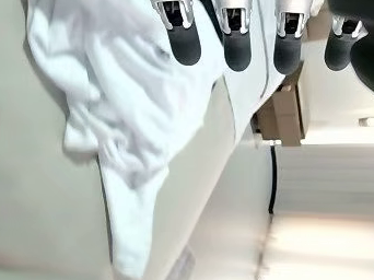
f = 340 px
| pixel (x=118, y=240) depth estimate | 0.461 metres |
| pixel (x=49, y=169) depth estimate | 0.394 metres |
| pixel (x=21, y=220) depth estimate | 0.402 metres |
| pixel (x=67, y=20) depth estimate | 0.346 metres |
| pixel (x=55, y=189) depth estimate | 0.406 metres |
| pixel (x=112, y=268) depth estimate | 0.480 metres |
